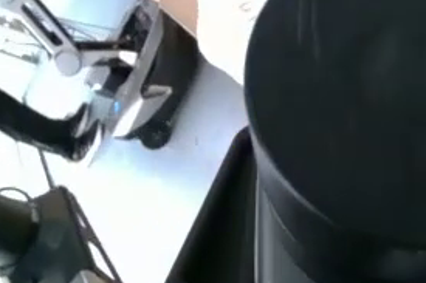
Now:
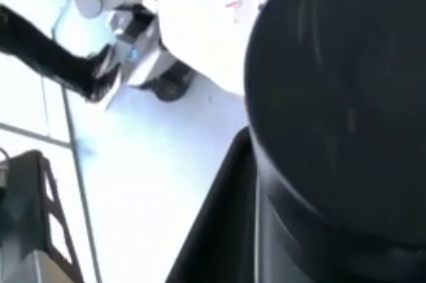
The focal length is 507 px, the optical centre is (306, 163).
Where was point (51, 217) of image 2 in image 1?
[89, 242]
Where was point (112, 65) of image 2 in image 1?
[90, 123]
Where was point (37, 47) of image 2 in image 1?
[13, 114]
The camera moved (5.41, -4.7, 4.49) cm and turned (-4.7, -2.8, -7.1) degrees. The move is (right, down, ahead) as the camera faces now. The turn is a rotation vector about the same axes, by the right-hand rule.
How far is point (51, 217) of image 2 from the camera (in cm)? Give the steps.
Same point in image 1: (89, 242)
Lens distortion: small
With the camera's turn undone = (89, 242) rotated by (4.7, 2.8, 7.1) degrees = (114, 174)
Shift in x = 114 − 51 = 63 px
Pixels from centre = 114 − 306 = -192 px
Depth = (focal length × move right − pixels from centre × move ahead) ÷ shift = (507 × 5.41 − (-192) × 4.49) ÷ 63 = (2742.87 − (-862.08)) ÷ 63 = 3604.95 ÷ 63 = 57.2 cm
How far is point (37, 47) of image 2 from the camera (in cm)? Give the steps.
Same point in image 1: (13, 114)
Lens distortion: too large to triangulate
Estimated depth ≈ 236.0 cm
